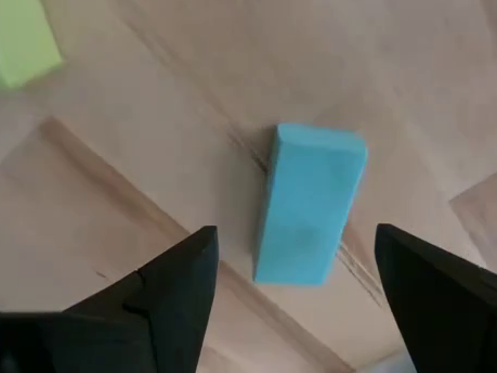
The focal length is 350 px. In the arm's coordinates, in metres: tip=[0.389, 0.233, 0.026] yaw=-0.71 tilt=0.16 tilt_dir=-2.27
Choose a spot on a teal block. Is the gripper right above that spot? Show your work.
Teal block: pixel (319, 155)
Where the gripper would land: (299, 211)
Offset right in the picture ≈ 0.005 m
Offset up in the picture ≈ 0.022 m
Picture right, in the arm's axes = (cos(yaw), sin(yaw)) = (cos(-0.71), sin(-0.71)) = (0.758, -0.652)
Picture up, in the arm's axes = (-sin(yaw), cos(yaw)) = (0.652, 0.758)
Move = offset right * picture right + offset up * picture up = 0.005 * (0.758, -0.652) + 0.022 * (0.652, 0.758) = (0.018, 0.013) m
Target = tip + move = (0.389, 0.233) + (0.018, 0.013) = (0.407, 0.246) m
Distance to move = sqrt(0.018^2 + 0.013^2) = 0.022 m
Lined up (within 0.02 m)? 0.022 >= 0.02, so no
